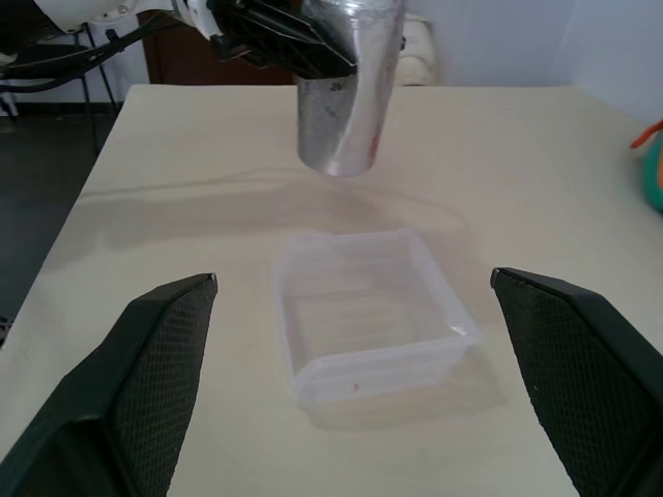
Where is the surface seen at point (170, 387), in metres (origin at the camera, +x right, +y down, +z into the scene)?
(-0.027, 0.025, 0.070)

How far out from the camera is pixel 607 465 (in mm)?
63

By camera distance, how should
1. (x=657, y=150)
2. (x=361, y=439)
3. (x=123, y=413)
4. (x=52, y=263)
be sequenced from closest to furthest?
(x=123, y=413) → (x=361, y=439) → (x=52, y=263) → (x=657, y=150)

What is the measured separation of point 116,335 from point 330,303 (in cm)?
23.2

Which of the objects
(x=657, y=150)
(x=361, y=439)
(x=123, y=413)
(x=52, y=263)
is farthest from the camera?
(x=657, y=150)

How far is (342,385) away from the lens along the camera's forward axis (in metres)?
0.238

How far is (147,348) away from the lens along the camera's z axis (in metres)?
0.064

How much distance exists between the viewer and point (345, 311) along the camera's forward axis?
29.1 cm

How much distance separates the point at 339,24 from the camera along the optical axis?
9.28 inches

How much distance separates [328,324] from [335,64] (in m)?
0.169

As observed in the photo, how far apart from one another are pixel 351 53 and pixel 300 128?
8.6 cm

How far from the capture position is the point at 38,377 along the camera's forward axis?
0.244 m

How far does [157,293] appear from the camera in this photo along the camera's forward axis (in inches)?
3.17

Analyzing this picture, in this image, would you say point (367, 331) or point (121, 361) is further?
point (367, 331)

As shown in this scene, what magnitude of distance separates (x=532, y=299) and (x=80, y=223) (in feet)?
1.246

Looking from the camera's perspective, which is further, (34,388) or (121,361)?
(34,388)

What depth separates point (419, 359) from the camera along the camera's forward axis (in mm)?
245

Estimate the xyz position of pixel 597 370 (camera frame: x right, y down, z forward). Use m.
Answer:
(0.044, 0.020, 0.065)

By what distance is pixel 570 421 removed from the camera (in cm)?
7.1

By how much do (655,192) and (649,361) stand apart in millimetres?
479

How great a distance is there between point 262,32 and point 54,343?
0.781 ft

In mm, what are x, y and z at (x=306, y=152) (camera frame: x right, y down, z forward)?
(-16, -75, 328)
